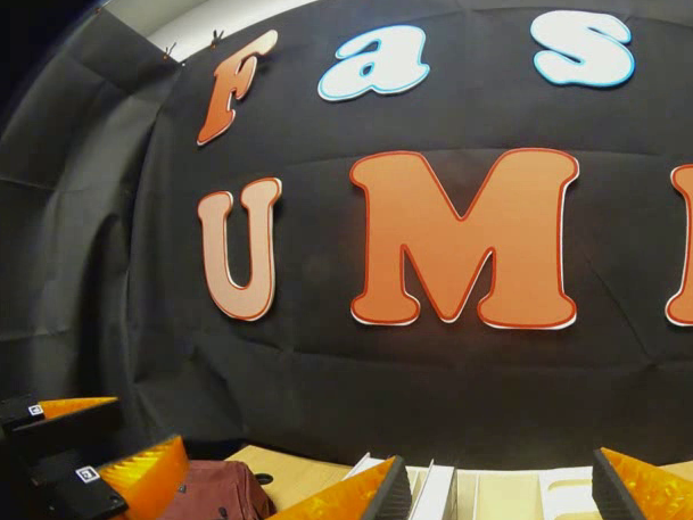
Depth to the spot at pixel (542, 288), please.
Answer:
I'd say 46.0 cm.
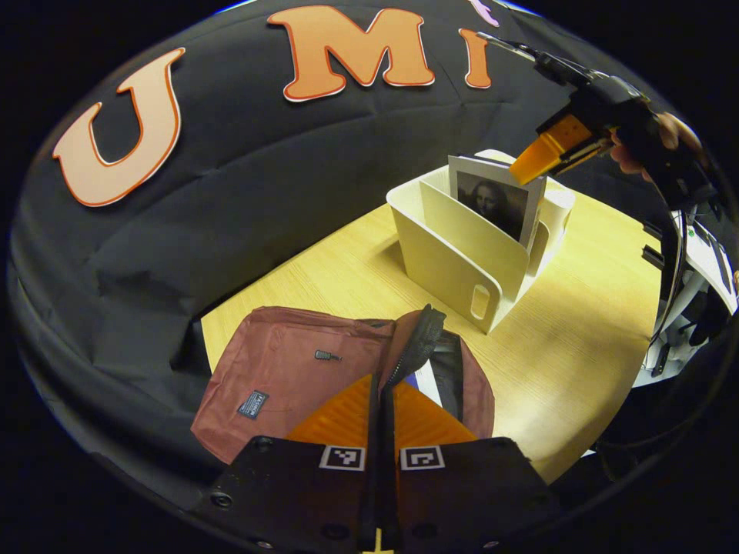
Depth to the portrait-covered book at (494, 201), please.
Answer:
I'd say 33.3 cm.
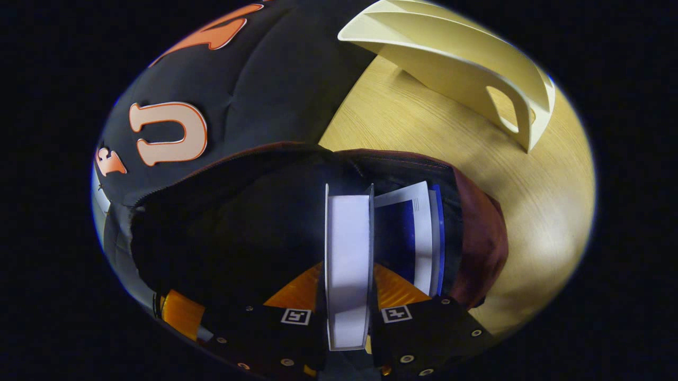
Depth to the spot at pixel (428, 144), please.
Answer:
I'd say 23.0 cm.
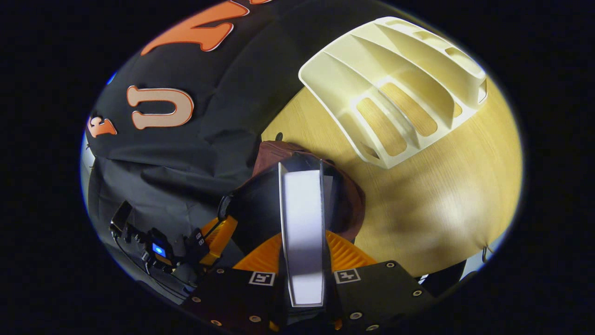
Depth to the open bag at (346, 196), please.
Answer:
I'd say 30.8 cm.
